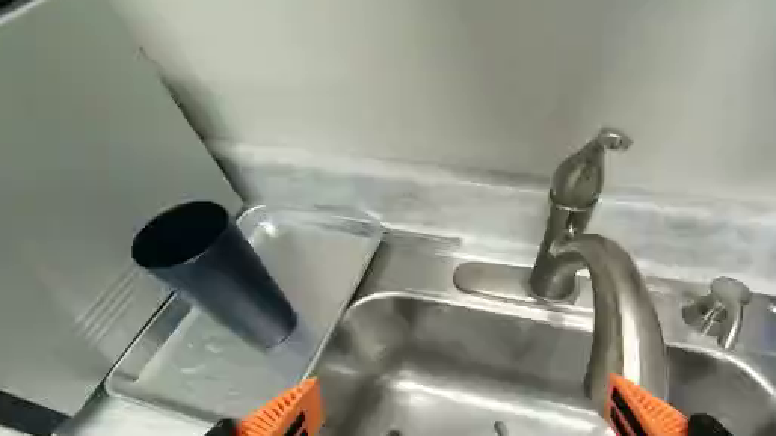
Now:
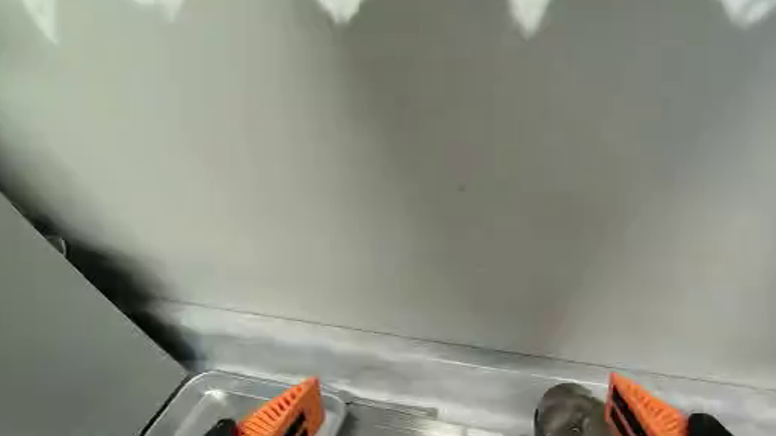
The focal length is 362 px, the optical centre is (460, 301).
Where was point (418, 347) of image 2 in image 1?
[448, 173]
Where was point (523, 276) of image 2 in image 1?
[545, 79]
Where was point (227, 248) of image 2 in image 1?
[283, 66]
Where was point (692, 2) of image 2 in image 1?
out of view
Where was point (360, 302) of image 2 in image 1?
[398, 125]
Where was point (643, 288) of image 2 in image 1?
[649, 85]
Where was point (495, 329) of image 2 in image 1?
[517, 148]
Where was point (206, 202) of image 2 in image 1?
[269, 12]
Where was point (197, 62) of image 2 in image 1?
out of view
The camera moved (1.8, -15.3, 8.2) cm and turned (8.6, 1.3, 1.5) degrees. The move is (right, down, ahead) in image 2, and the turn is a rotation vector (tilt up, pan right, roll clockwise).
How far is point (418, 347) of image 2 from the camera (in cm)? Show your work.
Match in image 1: (448, 173)
Lens distortion: small
Without the rotation = (448, 173) rotated by (-8.6, -1.3, -1.5) degrees = (438, 232)
Shift in y = 232 − 347 = -115 px
Pixels from centre = 232 − 301 = -69 px
Depth = (focal length × move down − pixels from centre × move ahead) ÷ shift = (362 × (-15.3) − (-69) × 8.2) ÷ (-115) = (-5538.6 − (-565.8)) ÷ (-115) = -4972.8 ÷ (-115) = 43.2 cm
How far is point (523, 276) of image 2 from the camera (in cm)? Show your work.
Match in image 1: (545, 79)
Lens distortion: small
Without the rotation = (545, 79) rotated by (-8.6, -1.3, -1.5) degrees = (526, 147)
Shift in y = 147 − 276 = -129 px
Pixels from centre = 147 − 301 = -154 px
Depth = (focal length × move down − pixels from centre × move ahead) ÷ shift = (362 × (-15.3) − (-154) × 8.2) ÷ (-129) = (-5538.6 − (-1262.8)) ÷ (-129) = -4275.8 ÷ (-129) = 33.1 cm
